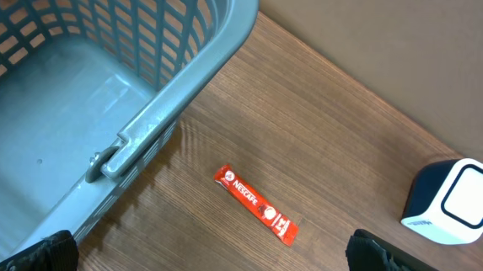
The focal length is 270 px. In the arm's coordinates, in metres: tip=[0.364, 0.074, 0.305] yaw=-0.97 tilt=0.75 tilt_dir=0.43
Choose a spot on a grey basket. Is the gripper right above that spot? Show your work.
Grey basket: at (77, 71)
Where the gripper would land: (179, 230)
Offset right in the image ≈ -0.161 m
Offset up in the image ≈ 0.225 m
Image right, in the arm's axes = (cos(yaw), sin(yaw)) = (cos(-0.97), sin(-0.97)) = (0.565, -0.825)
Image up, in the arm's axes = (-sin(yaw), cos(yaw)) = (0.825, 0.565)
Move = offset right × image right + offset up × image up = -0.161 × (0.565, -0.825) + 0.225 × (0.825, 0.565) = (0.095, 0.260) m
New position = tip + move = (0.364, 0.074) + (0.095, 0.260) = (0.459, 0.334) m
Length of the move = √(0.095² + 0.260²) = 0.277 m
Lined up (within 0.02 m)? 0.277 ≥ 0.02, so no
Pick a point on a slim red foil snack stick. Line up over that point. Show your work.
Slim red foil snack stick: at (283, 227)
Where the gripper would land: (179, 230)
Offset right in the image ≈ 0.160 m
Offset up in the image ≈ 0.005 m
Image right, in the arm's axes = (cos(yaw), sin(yaw)) = (cos(-0.97), sin(-0.97)) = (0.565, -0.825)
Image up, in the arm's axes = (-sin(yaw), cos(yaw)) = (0.825, 0.565)
Move = offset right × image right + offset up × image up = 0.160 × (0.565, -0.825) + 0.005 × (0.825, 0.565) = (0.095, -0.129) m
New position = tip + move = (0.364, 0.074) + (0.095, -0.129) = (0.459, -0.055) m
Length of the move = √(0.095² + (-0.129)²) = 0.160 m
Lined up before moving (within 0.02 m)? 0.160 ≥ 0.02, so no
